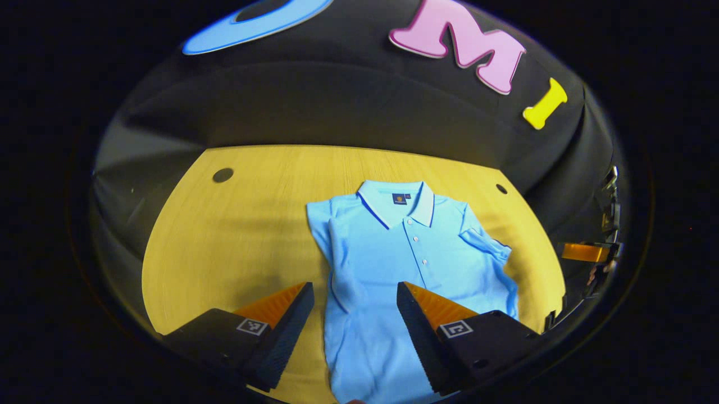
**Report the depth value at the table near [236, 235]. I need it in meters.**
0.25 meters

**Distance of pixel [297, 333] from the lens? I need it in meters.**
0.08 meters

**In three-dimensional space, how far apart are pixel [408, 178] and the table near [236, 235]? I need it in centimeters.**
39 centimeters

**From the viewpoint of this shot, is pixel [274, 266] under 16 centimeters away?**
nope

